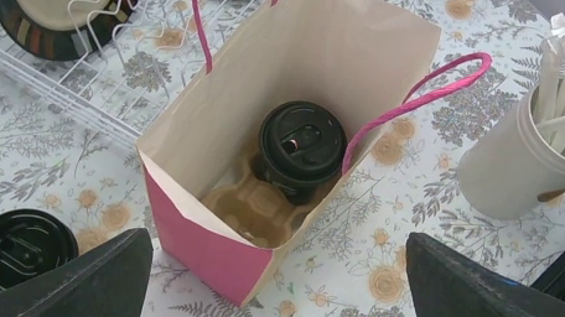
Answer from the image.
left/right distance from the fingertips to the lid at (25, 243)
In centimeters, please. left by 25.1 cm
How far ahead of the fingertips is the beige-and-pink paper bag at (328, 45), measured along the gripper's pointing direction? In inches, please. 11.1 in
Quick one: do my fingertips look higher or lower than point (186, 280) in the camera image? higher
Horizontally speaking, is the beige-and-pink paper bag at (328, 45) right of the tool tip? yes
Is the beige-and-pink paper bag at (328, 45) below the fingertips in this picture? no
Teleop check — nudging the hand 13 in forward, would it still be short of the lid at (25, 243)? no
